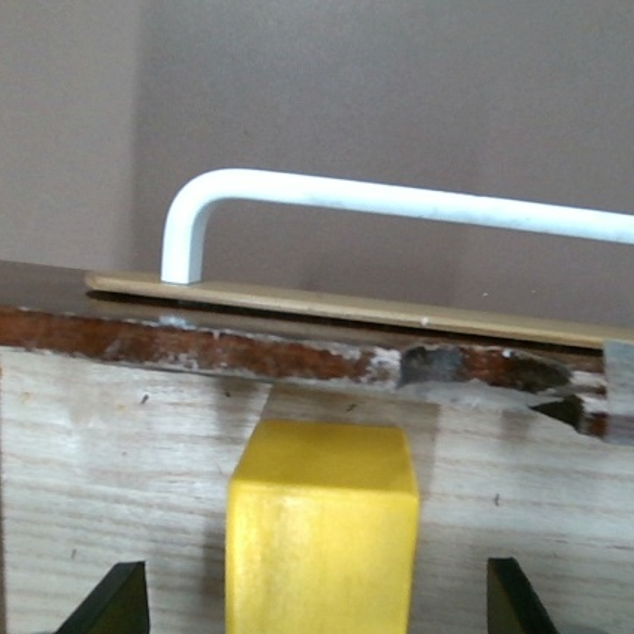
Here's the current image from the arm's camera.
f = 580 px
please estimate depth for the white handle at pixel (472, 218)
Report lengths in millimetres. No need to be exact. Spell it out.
One hundred forty-three millimetres
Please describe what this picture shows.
A yellow block lies on a pale wood-grain surface between two dark gripper fingers, below a worn brown edge and a white bar-shaped handle set on a thin tan strip.
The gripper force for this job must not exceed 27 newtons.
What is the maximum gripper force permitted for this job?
The maximum permitted gripper force is 27 newtons.
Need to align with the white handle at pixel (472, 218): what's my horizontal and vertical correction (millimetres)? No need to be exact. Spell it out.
Forty millimetres to the right, then ninety-seven millimetres up
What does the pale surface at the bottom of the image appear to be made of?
It appears to be made of wood or a wood-grain laminate.
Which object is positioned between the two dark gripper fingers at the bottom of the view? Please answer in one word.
Block
